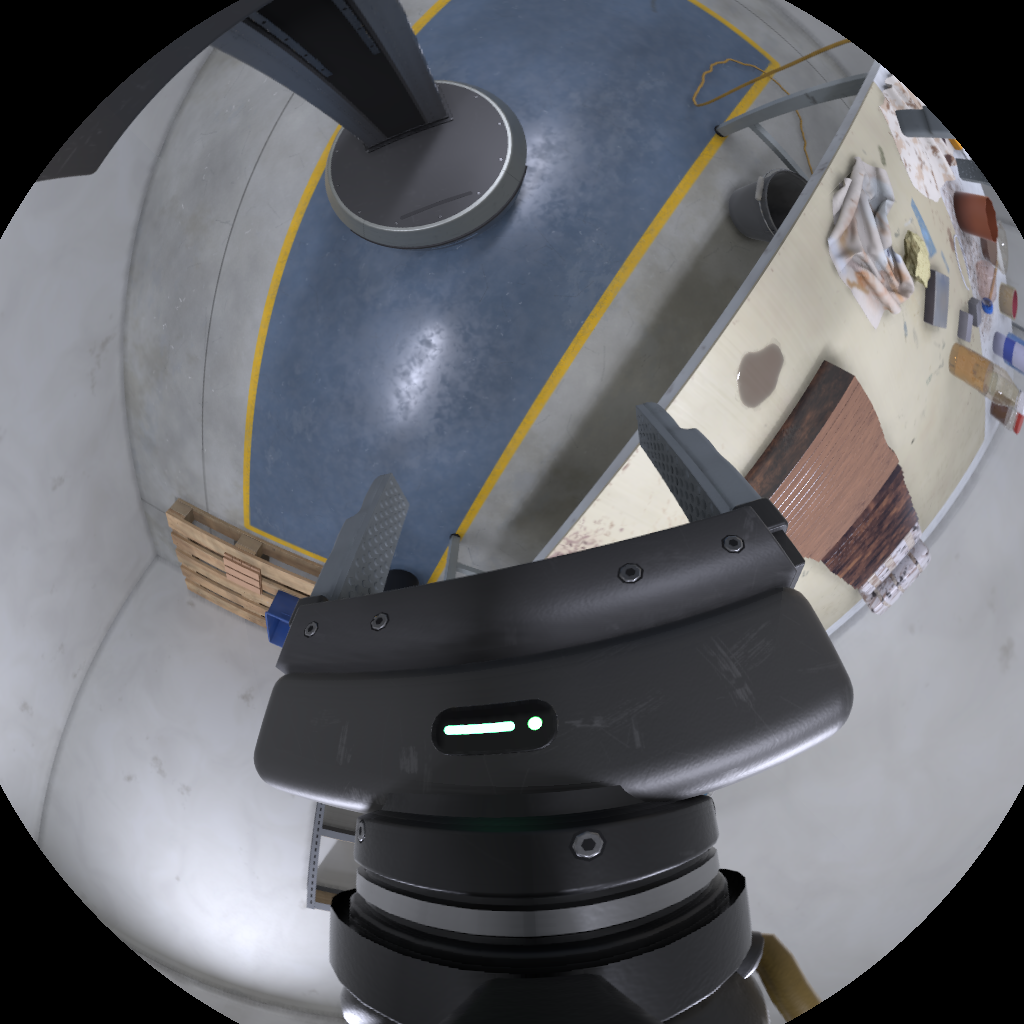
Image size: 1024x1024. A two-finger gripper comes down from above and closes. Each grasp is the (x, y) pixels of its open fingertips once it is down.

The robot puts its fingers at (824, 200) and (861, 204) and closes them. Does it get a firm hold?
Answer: No

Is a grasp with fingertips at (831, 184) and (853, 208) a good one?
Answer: Yes

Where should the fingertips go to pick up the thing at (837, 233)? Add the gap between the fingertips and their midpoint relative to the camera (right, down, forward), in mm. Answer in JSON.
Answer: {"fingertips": [[839, 171], [846, 233]], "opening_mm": 88, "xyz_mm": [405, -378, 155]}

